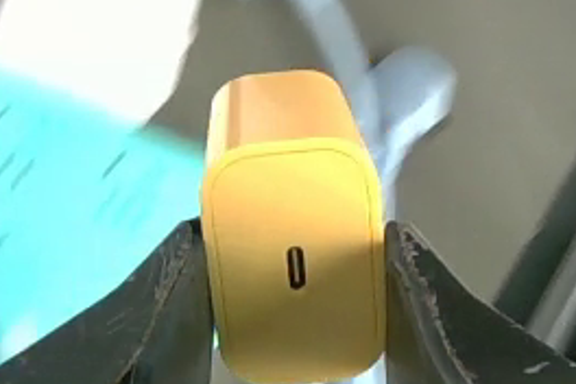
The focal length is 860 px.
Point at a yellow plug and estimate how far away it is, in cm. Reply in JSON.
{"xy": [293, 193], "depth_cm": 12.8}
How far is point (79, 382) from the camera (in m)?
0.080
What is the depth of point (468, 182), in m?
0.415
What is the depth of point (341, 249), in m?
0.131
